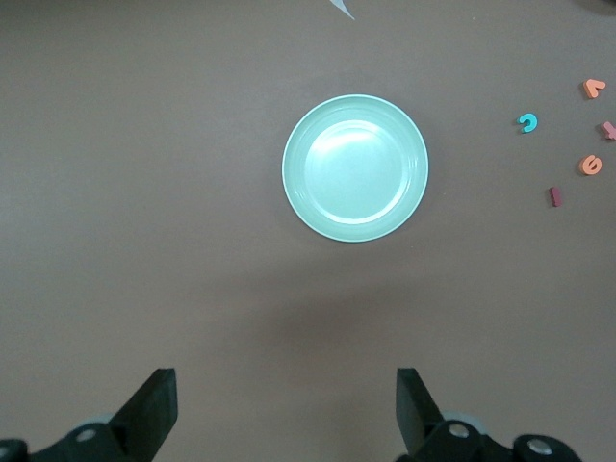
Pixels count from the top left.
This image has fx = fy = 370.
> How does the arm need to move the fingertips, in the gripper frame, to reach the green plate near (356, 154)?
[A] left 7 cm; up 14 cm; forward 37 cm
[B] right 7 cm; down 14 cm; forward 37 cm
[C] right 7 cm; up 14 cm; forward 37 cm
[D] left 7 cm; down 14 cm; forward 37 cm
C
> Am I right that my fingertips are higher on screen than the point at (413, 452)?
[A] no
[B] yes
B
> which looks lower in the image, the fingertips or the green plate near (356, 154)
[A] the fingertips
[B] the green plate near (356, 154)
A
